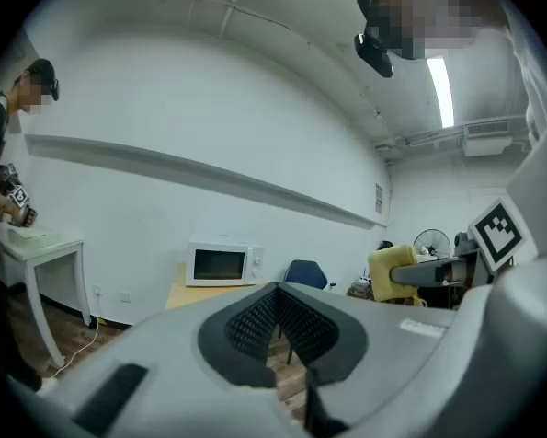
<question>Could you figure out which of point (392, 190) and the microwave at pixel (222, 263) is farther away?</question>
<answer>Point (392, 190).</answer>
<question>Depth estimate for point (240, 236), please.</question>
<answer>1225 millimetres.</answer>
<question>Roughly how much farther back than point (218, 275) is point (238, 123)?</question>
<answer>307 millimetres.</answer>
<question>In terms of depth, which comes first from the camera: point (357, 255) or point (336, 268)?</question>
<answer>Point (336, 268).</answer>
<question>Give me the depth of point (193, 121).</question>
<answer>854 millimetres.</answer>
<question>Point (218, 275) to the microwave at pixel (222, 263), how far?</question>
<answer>76 millimetres.</answer>
